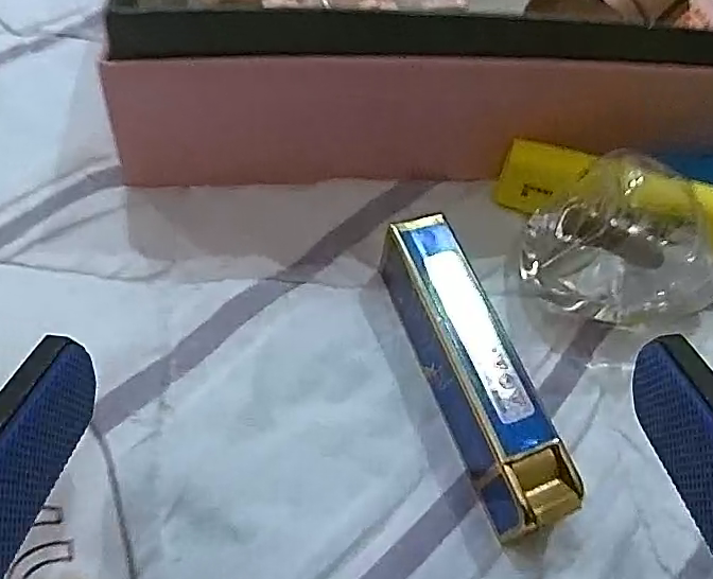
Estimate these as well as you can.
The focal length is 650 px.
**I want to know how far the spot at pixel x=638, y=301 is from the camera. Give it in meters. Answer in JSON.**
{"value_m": 0.160}

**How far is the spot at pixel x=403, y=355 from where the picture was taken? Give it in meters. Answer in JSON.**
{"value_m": 0.157}

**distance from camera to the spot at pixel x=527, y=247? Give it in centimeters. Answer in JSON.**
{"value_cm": 16.7}

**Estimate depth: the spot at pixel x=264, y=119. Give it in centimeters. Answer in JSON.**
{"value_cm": 16.1}

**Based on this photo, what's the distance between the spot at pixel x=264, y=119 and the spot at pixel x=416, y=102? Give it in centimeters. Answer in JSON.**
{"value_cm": 3.9}

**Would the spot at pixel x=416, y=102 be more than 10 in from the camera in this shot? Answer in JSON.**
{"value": false}

